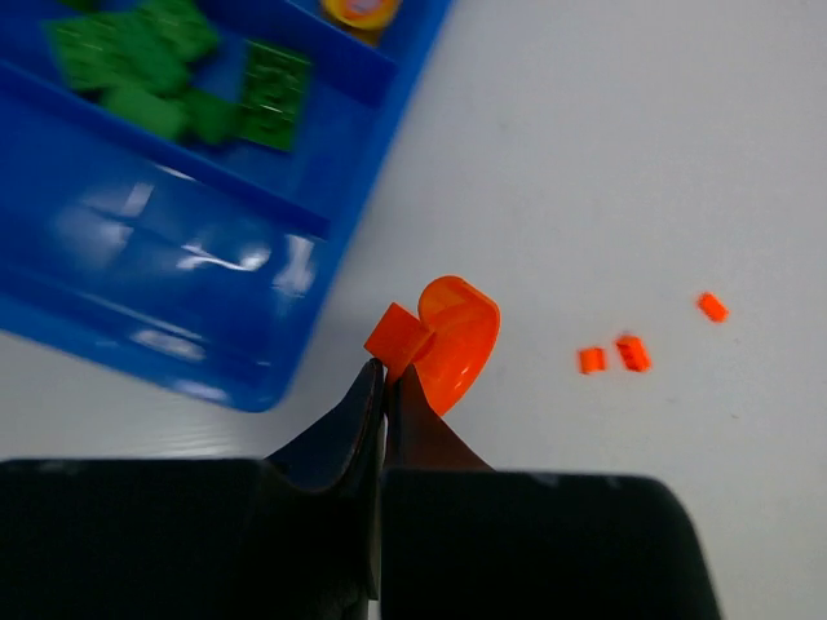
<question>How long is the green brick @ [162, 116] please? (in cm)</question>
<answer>4.2 cm.</answer>
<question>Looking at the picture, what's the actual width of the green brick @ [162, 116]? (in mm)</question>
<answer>17 mm.</answer>
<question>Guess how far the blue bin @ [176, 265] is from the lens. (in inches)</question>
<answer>10.8 in.</answer>
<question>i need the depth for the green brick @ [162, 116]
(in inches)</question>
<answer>9.8 in.</answer>
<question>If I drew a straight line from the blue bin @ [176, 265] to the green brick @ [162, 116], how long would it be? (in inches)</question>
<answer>3.0 in.</answer>
